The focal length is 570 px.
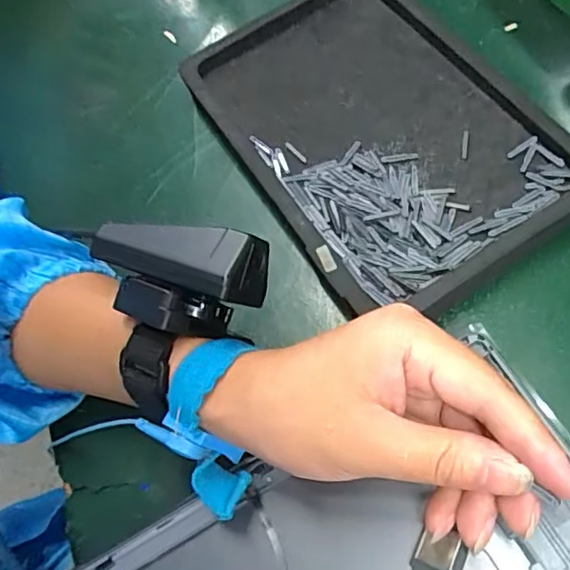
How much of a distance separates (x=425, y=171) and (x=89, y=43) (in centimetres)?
29.6

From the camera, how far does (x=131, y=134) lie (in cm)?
41.7

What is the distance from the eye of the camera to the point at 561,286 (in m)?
0.282

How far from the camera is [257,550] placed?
24.6cm

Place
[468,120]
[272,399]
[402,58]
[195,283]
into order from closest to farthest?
1. [272,399]
2. [195,283]
3. [468,120]
4. [402,58]

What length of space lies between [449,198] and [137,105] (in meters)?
0.235

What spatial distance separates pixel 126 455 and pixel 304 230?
150 mm

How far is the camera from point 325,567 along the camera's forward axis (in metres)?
0.236

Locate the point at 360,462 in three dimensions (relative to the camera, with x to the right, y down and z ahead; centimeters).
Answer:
(2.7, 6.2, 19.1)

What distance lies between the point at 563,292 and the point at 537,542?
131 millimetres

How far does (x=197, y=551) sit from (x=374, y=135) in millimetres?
246

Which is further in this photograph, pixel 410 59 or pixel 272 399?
pixel 410 59

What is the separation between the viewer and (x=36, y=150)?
1.455 feet

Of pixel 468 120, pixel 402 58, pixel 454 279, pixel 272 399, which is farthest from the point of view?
pixel 402 58

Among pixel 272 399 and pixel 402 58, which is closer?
pixel 272 399

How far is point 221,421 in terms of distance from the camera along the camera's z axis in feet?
0.721

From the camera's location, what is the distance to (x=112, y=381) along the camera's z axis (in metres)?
0.279

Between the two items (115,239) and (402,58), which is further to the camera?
(402,58)

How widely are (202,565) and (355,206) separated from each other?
19.7cm

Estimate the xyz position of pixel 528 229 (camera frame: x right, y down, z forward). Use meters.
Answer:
(0.127, -0.029, 0.280)

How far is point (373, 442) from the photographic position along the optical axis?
18.8 centimetres

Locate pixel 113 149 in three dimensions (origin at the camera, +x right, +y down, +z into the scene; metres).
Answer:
(-0.113, -0.091, 0.420)

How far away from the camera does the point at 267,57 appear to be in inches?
15.54
